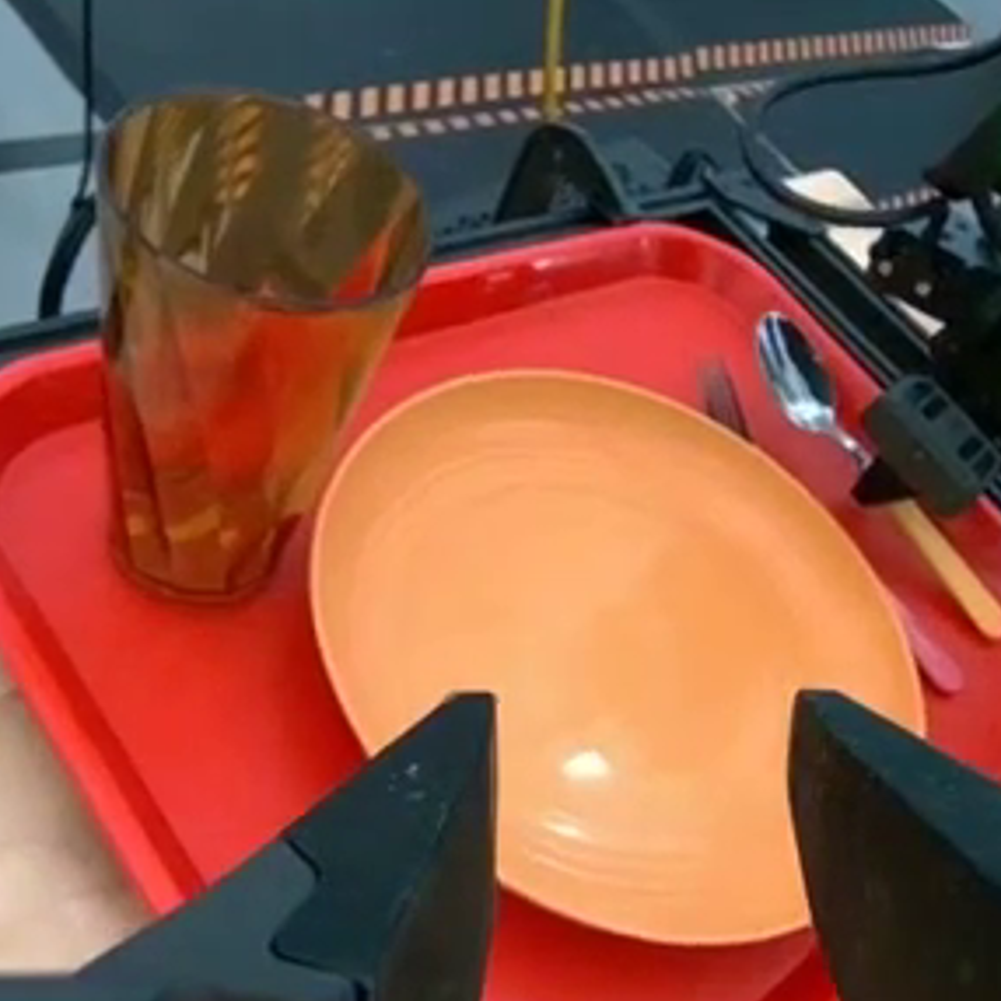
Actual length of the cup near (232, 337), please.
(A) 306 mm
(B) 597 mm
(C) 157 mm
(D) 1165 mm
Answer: (C) 157 mm
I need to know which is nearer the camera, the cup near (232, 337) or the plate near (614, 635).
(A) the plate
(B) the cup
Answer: (B) the cup
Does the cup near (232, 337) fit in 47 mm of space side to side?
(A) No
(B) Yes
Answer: (A) No
